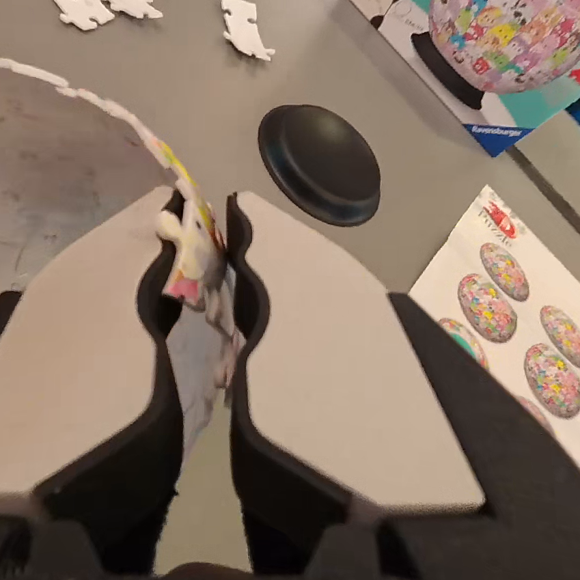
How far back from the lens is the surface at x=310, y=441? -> 0.07 meters
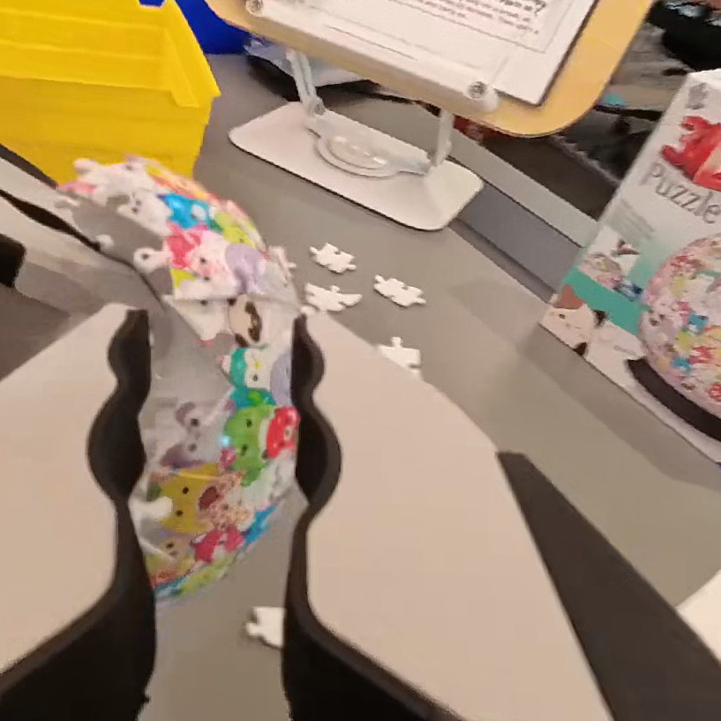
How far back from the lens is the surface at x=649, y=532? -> 0.45 meters
